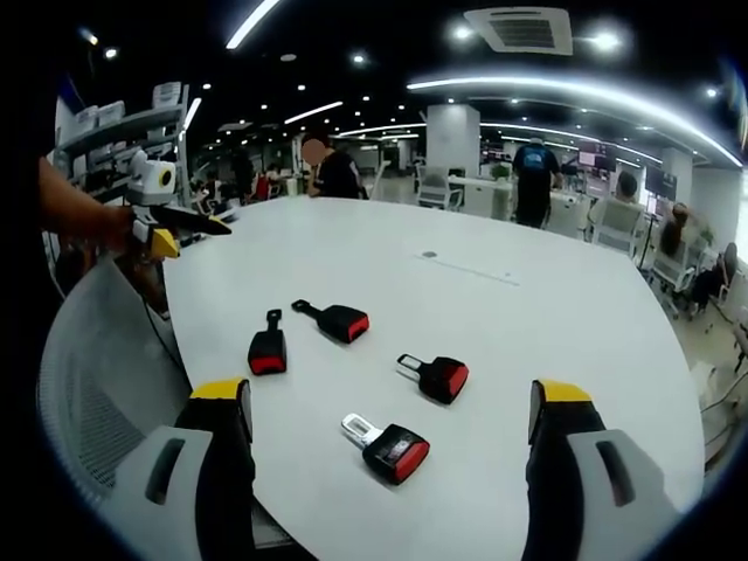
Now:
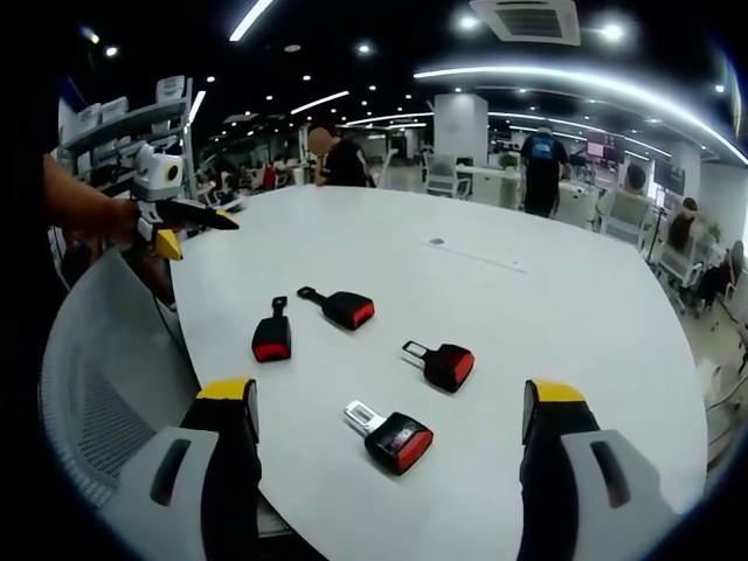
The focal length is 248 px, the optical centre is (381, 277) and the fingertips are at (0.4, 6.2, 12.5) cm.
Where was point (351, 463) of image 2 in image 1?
[348, 474]
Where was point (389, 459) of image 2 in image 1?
[387, 470]
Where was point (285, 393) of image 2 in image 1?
[282, 405]
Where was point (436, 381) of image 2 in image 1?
[431, 393]
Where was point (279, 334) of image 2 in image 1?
[275, 348]
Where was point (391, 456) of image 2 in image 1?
[388, 467]
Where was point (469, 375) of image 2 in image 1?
[463, 387]
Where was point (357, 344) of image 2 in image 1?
[352, 357]
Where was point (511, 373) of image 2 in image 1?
[507, 382]
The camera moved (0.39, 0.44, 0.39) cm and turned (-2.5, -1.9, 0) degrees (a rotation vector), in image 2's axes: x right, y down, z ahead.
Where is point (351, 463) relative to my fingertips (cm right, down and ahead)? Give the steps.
In image 1: (348, 474)
Lens distortion: too large to triangulate
Depth ≈ 17.9 cm
Right of the camera ≈ -2.8 cm
Down from the camera ≈ 17.1 cm
Offset = (right, down, depth) - fingertips = (-2.8, 17.1, 17.9) - (0.4, 6.2, 12.5) = (-3.2, 10.9, 5.4) cm
Between the fingers? no
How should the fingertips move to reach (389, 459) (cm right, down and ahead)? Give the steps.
In image 1: (387, 470)
Lens distortion: too large to triangulate
Depth ≈ 16.4 cm
Right of the camera ≈ 0.6 cm
Down from the camera ≈ 15.1 cm
Offset = (right, down, depth) - fingertips = (0.6, 15.1, 16.4) - (0.4, 6.2, 12.5) = (0.2, 8.9, 3.9) cm
Between the fingers? no
